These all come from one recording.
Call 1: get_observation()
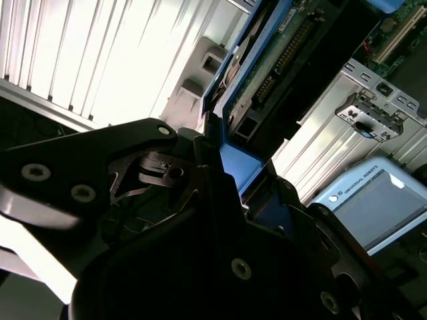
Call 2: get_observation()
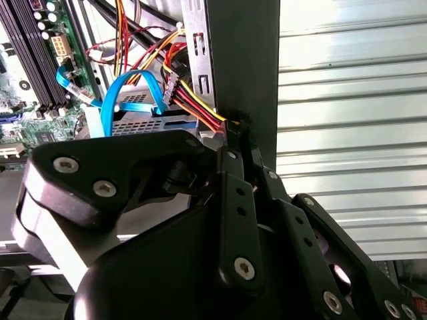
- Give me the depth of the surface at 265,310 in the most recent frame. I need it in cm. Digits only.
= 6.7
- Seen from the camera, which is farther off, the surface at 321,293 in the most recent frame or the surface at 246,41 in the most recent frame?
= surface at 246,41 in the most recent frame
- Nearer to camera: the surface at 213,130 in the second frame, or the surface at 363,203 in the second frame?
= surface at 213,130 in the second frame
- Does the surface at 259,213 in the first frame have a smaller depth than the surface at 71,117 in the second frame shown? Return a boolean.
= True
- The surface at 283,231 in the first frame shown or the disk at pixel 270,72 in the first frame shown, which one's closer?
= surface at 283,231 in the first frame shown
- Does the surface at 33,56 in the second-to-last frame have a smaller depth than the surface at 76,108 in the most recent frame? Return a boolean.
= False
